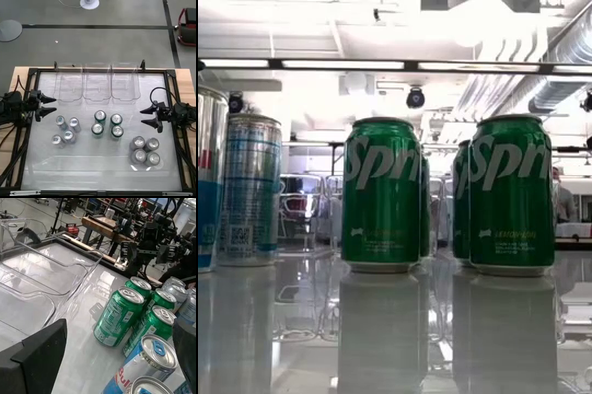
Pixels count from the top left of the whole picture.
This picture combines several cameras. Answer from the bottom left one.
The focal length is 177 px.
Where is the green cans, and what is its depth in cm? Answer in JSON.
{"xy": [133, 313], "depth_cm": 32.6}
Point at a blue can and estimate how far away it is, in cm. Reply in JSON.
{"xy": [152, 358], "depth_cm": 20.4}
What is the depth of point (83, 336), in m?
0.373
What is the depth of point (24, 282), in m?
0.444
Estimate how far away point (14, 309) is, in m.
0.354
